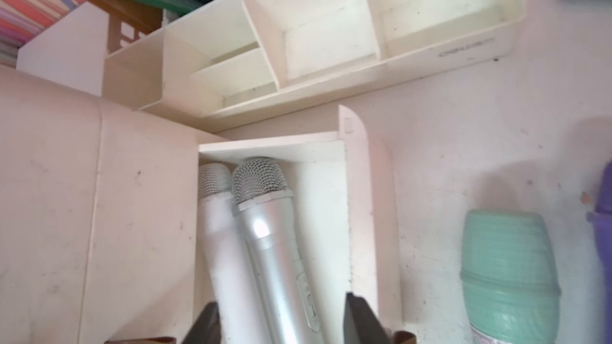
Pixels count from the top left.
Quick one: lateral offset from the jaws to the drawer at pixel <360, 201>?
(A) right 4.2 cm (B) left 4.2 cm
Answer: (A)
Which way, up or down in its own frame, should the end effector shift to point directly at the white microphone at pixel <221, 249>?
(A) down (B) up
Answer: (A)
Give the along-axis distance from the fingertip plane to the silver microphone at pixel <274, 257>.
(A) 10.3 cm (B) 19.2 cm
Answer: (A)
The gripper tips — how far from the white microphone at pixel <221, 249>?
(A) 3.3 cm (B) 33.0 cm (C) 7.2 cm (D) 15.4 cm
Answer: (D)
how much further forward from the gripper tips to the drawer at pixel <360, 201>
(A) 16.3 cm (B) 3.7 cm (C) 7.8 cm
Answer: (C)
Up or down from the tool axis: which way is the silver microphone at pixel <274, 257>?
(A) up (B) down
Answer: (B)
